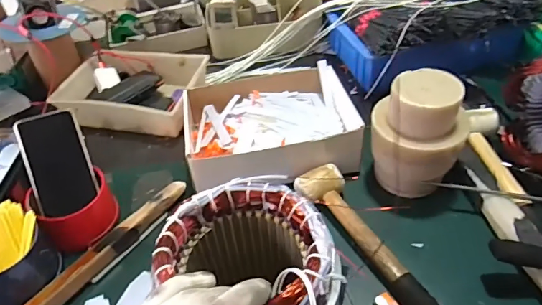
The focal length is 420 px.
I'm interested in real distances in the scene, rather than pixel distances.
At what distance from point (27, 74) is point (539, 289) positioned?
36.08 inches

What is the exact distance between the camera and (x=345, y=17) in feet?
2.605

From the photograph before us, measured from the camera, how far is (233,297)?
0.850 ft

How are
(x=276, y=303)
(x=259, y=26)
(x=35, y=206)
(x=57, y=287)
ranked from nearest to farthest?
(x=276, y=303), (x=57, y=287), (x=35, y=206), (x=259, y=26)

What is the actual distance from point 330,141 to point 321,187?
2.59 inches

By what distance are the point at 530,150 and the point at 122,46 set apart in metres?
0.767

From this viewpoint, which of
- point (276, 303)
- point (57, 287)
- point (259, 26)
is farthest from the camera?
point (259, 26)

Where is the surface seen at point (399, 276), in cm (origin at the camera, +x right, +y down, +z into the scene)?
(14.1, 13.7, 47.2)

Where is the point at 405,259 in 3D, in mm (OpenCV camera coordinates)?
(163, 130, 519)

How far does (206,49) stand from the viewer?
932 millimetres

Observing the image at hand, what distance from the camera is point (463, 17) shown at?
0.697 m

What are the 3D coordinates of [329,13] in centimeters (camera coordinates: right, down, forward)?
(11.3, -27.0, 83.6)

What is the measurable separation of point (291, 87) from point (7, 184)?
453mm

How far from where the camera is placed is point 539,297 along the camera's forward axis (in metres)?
0.465

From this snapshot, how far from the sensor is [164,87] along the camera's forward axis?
810 mm

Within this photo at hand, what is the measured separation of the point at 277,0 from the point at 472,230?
597 millimetres

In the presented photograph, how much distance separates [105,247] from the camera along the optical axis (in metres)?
0.524

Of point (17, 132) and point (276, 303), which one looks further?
point (17, 132)

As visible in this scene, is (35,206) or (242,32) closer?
(35,206)

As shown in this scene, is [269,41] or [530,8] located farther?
[269,41]

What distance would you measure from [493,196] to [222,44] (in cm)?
56.3

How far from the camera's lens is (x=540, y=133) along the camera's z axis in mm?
591

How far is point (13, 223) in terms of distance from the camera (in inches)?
19.19
